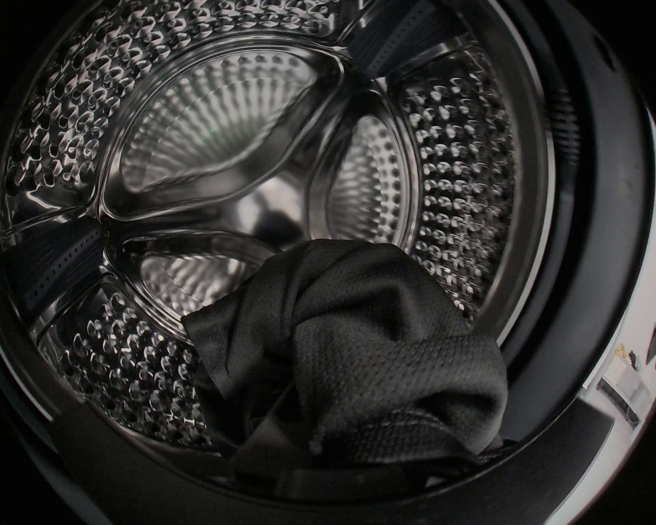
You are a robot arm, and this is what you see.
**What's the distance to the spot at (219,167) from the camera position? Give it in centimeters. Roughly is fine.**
17

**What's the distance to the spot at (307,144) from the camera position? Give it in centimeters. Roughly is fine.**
19

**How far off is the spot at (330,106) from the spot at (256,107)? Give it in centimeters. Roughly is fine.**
10

